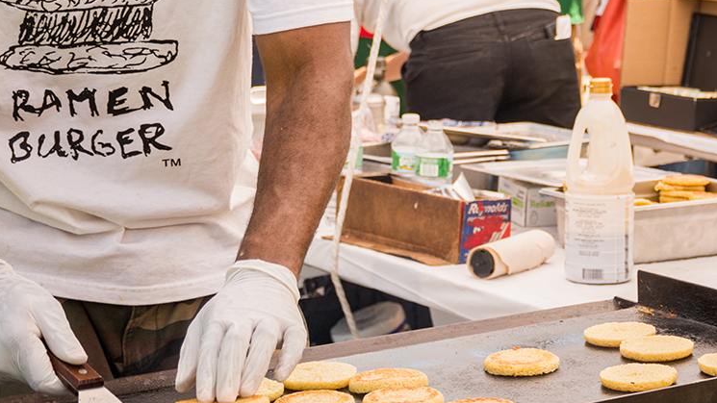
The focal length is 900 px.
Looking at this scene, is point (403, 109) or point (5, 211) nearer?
point (5, 211)

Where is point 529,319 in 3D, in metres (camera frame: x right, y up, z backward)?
(0.34, -0.24, -1.78)

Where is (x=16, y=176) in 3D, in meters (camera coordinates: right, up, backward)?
(-0.60, 0.04, -1.60)

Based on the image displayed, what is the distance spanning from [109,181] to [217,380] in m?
0.58

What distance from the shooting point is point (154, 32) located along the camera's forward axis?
1596 mm

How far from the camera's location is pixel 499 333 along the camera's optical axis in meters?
1.70

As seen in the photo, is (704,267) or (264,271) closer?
(264,271)

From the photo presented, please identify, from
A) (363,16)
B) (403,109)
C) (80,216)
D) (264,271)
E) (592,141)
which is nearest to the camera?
(264,271)

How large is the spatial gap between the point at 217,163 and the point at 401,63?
3.46m

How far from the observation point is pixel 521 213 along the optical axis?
2608mm

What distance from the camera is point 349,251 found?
8.13 feet

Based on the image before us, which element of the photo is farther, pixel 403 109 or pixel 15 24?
pixel 403 109

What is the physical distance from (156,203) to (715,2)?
3391 mm

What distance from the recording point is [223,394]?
1.16m

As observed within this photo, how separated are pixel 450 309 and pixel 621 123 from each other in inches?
23.7

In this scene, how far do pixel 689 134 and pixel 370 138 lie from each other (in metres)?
1.38

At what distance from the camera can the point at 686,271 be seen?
2.19 meters

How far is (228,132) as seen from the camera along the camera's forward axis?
170 centimetres

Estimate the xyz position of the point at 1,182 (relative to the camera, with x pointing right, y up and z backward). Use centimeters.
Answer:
(-65, 3, -165)

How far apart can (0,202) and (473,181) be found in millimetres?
1484

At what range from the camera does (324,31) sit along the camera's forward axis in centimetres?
158

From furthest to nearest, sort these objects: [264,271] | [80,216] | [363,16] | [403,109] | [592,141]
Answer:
1. [403,109]
2. [363,16]
3. [592,141]
4. [80,216]
5. [264,271]

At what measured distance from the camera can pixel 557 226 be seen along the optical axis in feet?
8.12
